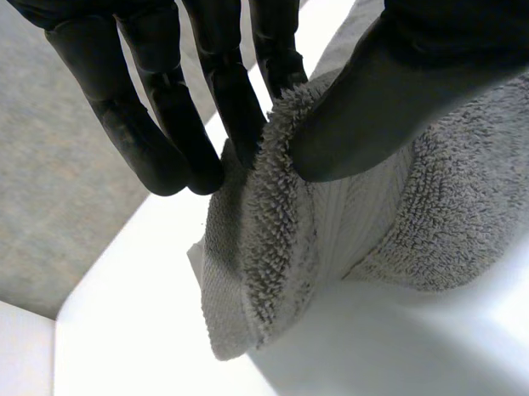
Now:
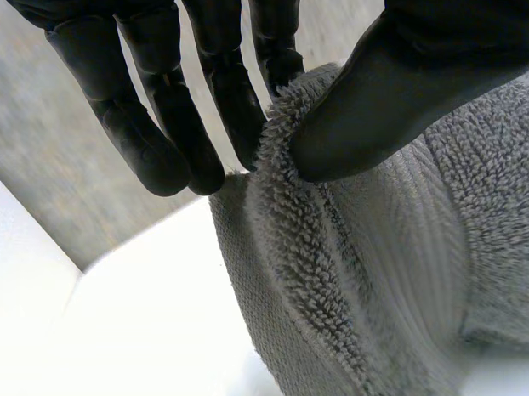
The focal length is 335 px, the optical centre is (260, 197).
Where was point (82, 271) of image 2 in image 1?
[56, 318]
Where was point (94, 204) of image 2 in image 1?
[35, 249]
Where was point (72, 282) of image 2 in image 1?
[47, 335]
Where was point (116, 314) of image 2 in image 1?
[106, 354]
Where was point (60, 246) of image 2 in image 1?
[18, 305]
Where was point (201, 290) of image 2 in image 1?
[182, 300]
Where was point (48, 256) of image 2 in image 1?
[8, 321]
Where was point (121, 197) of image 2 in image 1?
[61, 231]
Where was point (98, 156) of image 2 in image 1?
[15, 200]
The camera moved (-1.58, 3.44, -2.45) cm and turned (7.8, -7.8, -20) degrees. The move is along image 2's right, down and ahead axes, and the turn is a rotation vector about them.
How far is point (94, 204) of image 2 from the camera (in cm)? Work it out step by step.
Same point in image 1: (35, 249)
Lens distortion: small
Corrected for the turn = (35, 249) rotated by (-7.8, 7.8, 20) degrees = (81, 222)
Parallax in y = 222 - 204 = 18 px
Pixels from centre = 222 - 197 = 25 px
Depth = (focal length × move down - pixels from centre × move ahead) / parallax = (335 × 3.44 - 25 × (-2.45)) / 18 = (1152.4 - (-61.25)) / 18 = 1213.65 / 18 = 67.4 cm
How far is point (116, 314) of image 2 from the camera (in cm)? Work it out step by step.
Same point in image 1: (106, 354)
Lens distortion: small
Corrected for the turn = (106, 354) rotated by (-7.8, 7.8, 20) degrees = (99, 344)
Parallax in y = 344 - 314 = 30 px
Pixels from centre = 344 - 197 = 147 px
Depth = (focal length × move down - pixels from centre × move ahead) / parallax = (335 × 3.44 - 147 × (-2.45)) / 30 = (1152.4 - (-360.15)) / 30 = 1512.55 / 30 = 50.4 cm
